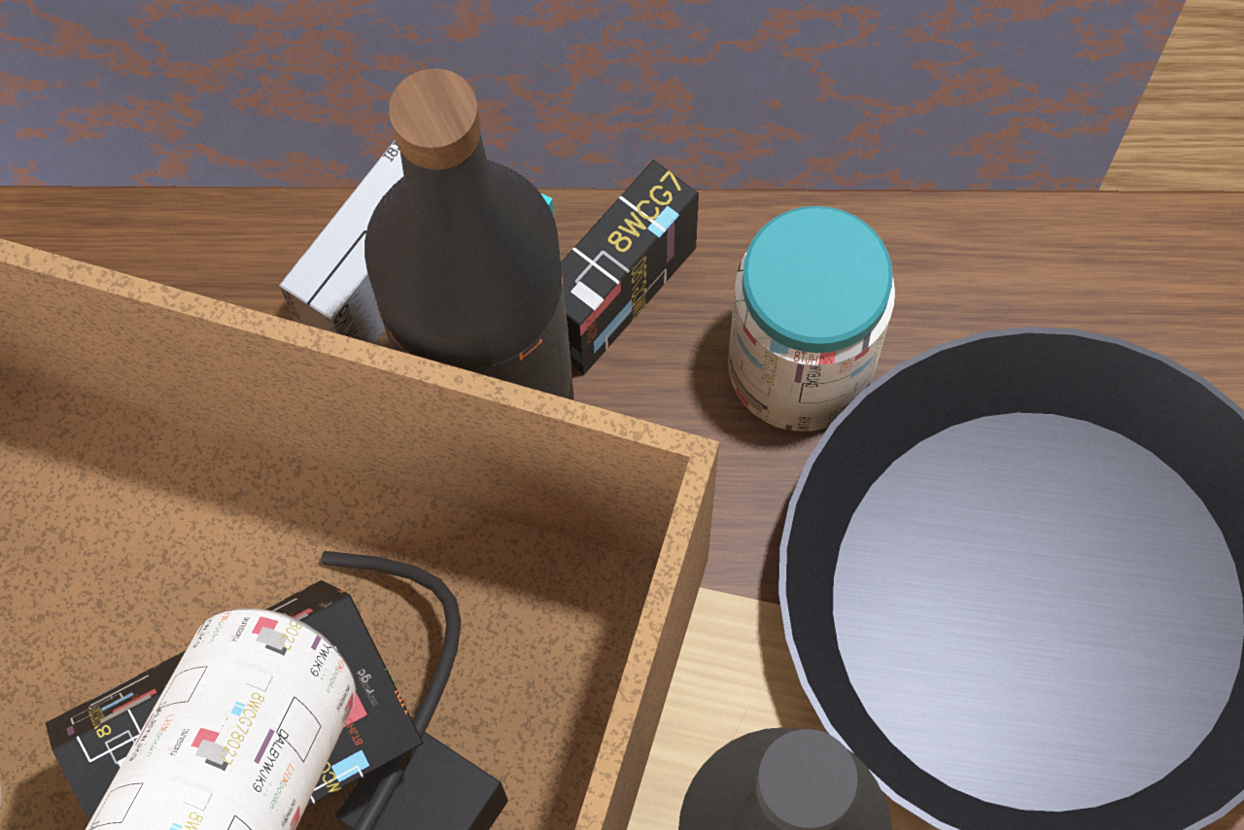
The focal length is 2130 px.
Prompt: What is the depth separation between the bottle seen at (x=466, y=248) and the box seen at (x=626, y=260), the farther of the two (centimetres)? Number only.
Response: 17.5

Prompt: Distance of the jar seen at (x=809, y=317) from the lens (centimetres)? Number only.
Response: 89.9

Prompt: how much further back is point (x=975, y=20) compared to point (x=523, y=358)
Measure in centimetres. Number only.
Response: 60.9

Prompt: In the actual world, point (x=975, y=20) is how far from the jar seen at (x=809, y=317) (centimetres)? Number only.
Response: 63.9

